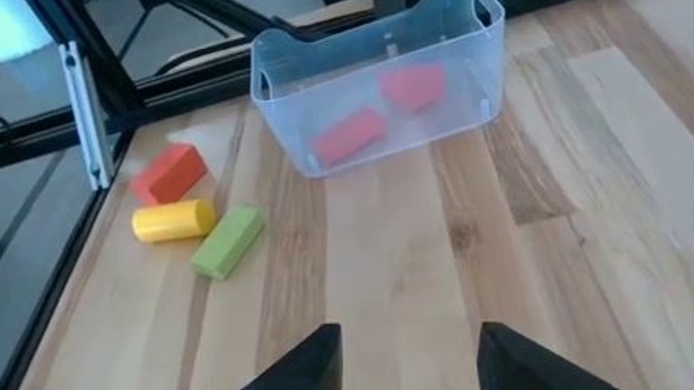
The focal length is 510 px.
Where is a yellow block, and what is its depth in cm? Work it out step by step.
Pixel: (183, 219)
Edge pixels: (132, 227), (215, 215)
Size in the image = sqrt((215 - 132)**2 + (227 - 215)**2) = 84 px
Real size ~ 6.9 cm
Depth = focal length * real size / size in the image = 510 * 6.9 / 84 = 41.9 cm
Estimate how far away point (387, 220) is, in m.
0.367
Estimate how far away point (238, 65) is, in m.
0.580
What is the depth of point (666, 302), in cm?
26.8
